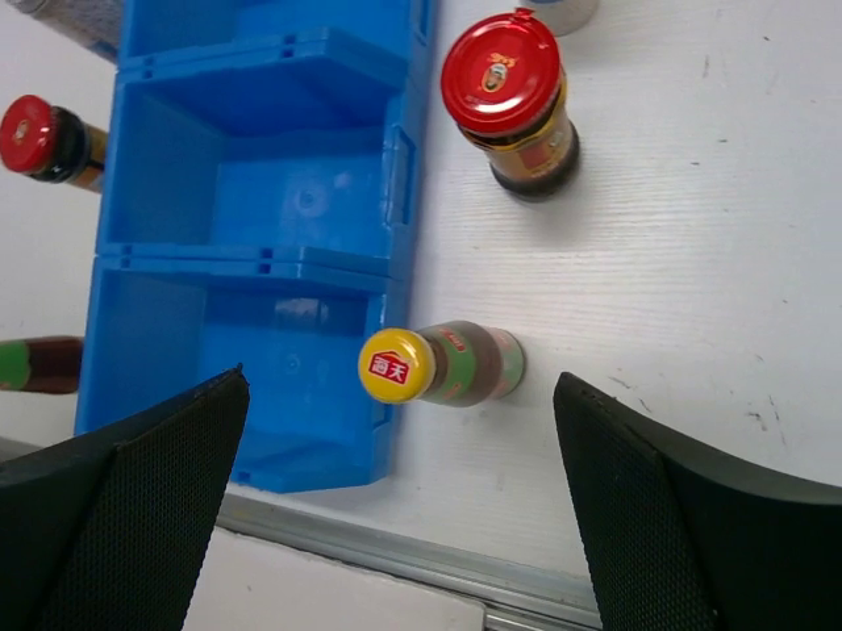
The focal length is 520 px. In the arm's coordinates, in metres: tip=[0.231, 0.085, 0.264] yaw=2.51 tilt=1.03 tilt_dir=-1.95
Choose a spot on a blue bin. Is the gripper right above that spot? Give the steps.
Blue bin: pixel (171, 322)
Where the gripper would land: (542, 376)
Offset right in the picture ≈ -0.329 m
Offset up in the picture ≈ 0.045 m
Picture right, in the arm's axes = (cos(yaw), sin(yaw)) = (cos(2.51), sin(2.51)) = (-0.807, 0.590)
Picture up, in the arm's axes = (-sin(yaw), cos(yaw)) = (-0.590, -0.807)
Move = offset right · picture right + offset up · picture up = -0.329 · (-0.807, 0.590) + 0.045 · (-0.590, -0.807) = (0.239, -0.230) m
Goal = tip + move = (0.231, 0.085) + (0.239, -0.230) = (0.470, -0.145) m
Distance to move = √(0.239² + (-0.230)²) = 0.332 m
Lined up (within 0.02 m)? 0.332 ≥ 0.02, so no
